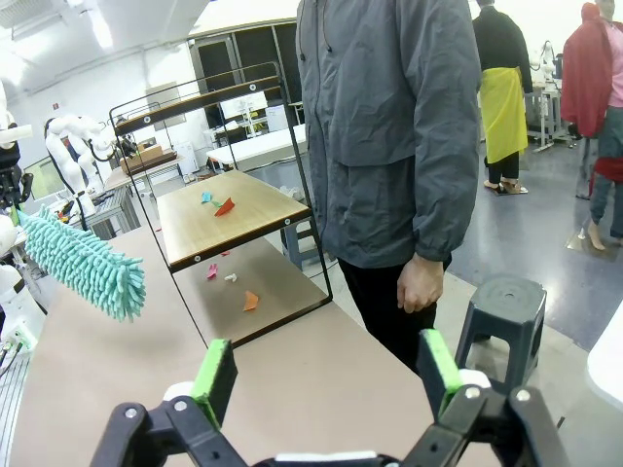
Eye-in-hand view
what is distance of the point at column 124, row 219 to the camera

The depth is 2.23 m.

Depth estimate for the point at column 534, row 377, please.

The depth is 1.12 m.

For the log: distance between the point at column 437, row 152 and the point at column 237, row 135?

They're about 5.36 m apart.

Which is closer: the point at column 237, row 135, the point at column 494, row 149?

It's the point at column 494, row 149.

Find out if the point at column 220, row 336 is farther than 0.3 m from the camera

Yes.

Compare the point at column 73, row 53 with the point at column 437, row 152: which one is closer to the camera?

The point at column 437, row 152, I think.

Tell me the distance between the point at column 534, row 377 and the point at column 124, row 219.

Close to 2.57 m.

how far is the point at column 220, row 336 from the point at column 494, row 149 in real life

It's about 2.70 m.

